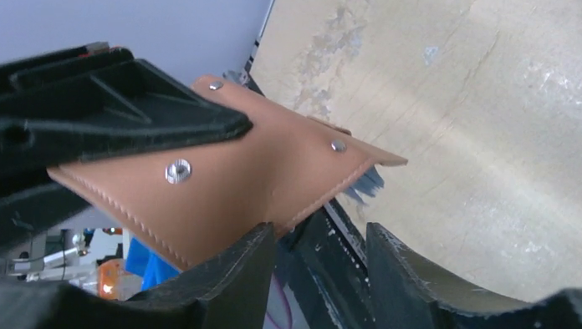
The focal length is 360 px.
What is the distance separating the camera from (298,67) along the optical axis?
0.499 meters

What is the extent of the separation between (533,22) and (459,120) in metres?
0.084

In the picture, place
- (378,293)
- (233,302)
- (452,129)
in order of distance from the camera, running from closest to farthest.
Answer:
1. (233,302)
2. (378,293)
3. (452,129)

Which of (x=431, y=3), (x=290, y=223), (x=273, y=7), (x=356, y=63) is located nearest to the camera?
(x=290, y=223)

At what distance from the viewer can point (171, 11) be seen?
60.8cm

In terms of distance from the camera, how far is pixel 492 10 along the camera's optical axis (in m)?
0.263

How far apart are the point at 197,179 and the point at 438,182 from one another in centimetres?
22.1

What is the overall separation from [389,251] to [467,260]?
0.650 feet

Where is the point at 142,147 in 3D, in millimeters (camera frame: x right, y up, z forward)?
(-56, 6, 143)

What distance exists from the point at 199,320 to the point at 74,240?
5.345 feet

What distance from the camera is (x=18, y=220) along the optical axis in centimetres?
15.0

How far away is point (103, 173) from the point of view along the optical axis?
139 millimetres

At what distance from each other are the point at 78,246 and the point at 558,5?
165.3 cm

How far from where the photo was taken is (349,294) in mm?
365

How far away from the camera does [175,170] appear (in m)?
0.135

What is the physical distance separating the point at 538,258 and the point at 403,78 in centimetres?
19.0

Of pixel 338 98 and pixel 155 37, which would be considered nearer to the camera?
pixel 338 98

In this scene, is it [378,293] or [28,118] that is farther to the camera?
[28,118]

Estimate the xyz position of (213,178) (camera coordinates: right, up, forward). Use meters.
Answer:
(-0.028, -0.005, 0.135)

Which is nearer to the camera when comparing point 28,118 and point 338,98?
point 28,118

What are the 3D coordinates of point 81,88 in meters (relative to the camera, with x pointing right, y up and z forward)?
(-0.091, 0.033, 0.165)

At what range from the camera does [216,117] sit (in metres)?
0.147

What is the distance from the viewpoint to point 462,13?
285mm
